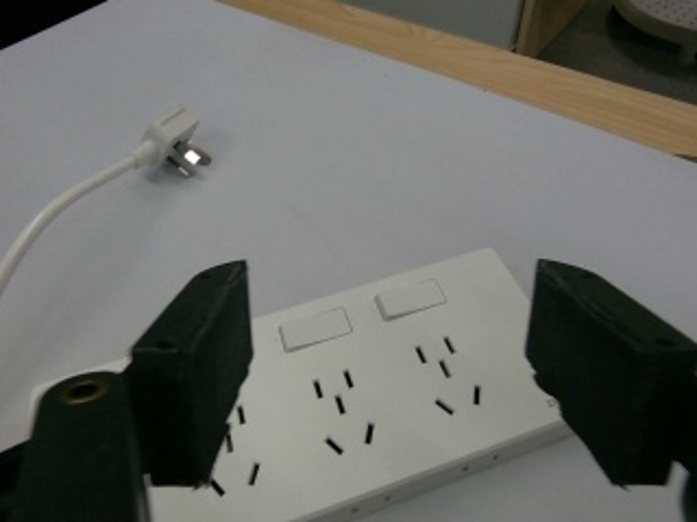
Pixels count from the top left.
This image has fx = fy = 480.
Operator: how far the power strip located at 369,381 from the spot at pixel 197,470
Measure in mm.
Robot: 121
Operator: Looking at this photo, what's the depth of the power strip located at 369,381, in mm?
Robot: 187
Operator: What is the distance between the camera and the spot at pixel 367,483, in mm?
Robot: 164
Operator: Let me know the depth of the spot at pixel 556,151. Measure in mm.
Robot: 303
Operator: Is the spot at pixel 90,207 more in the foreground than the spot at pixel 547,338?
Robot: no
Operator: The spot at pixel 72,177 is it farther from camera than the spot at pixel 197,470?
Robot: yes
